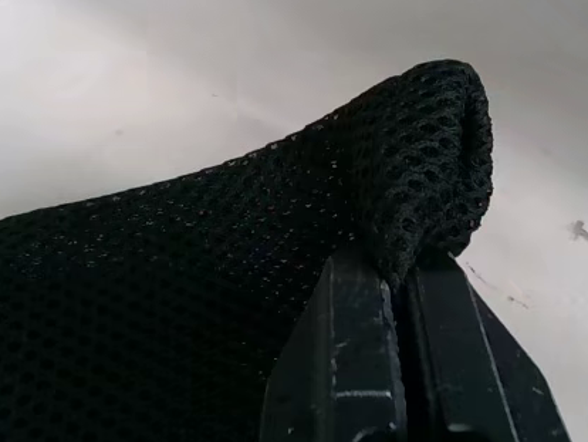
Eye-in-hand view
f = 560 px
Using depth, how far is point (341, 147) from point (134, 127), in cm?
8.0 cm
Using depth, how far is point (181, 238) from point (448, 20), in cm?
13.2 cm
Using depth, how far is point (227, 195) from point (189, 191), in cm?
1.0 cm
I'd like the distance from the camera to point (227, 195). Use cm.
12.3 cm
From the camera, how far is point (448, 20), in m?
0.196 m
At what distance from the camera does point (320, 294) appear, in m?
0.073 m
